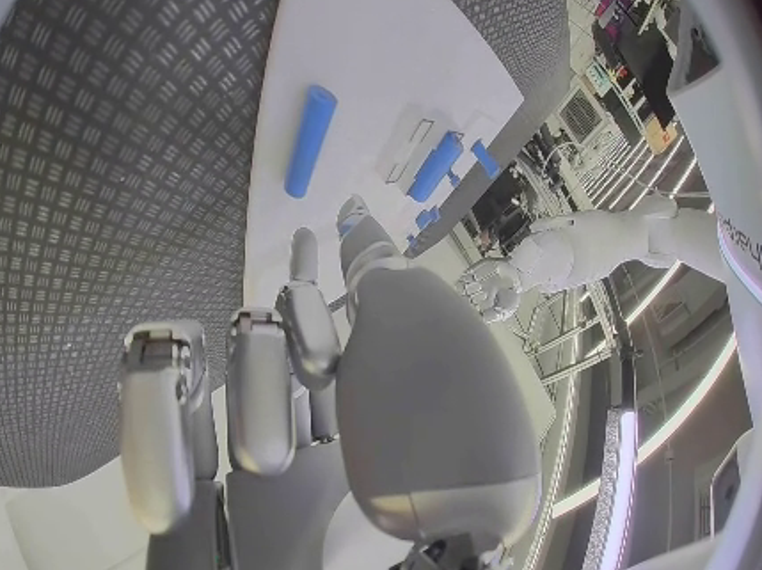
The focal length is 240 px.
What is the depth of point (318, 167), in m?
0.147
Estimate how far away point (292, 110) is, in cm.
10.2
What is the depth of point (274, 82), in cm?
8.5
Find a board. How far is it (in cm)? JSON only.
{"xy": [357, 34], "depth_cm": 8.7}
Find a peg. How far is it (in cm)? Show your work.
Position in the image: (308, 139)
Opposite edges: (296, 198), (324, 88)
Span in the image = sqrt((324 - 296)^2 + (198 - 88)^2) = 114 px
Actual span: about 5.0 cm
Depth = focal length * actual span / span in the image = 240 * 5.0 / 114 = 10.5 cm
